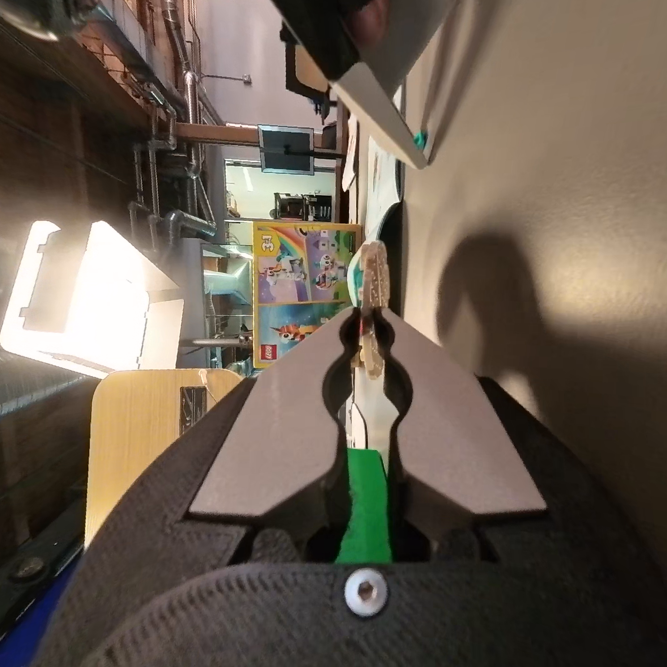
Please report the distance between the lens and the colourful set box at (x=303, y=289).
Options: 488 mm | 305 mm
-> 488 mm
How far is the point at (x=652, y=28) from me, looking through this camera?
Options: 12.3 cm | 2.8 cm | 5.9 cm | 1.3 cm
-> 5.9 cm
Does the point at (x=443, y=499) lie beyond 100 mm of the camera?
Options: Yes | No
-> No
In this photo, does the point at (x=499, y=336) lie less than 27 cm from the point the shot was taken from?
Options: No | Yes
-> Yes
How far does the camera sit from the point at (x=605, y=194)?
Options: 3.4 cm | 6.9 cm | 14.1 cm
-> 6.9 cm
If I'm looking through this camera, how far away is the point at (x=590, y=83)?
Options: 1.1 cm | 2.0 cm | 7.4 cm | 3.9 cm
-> 7.4 cm
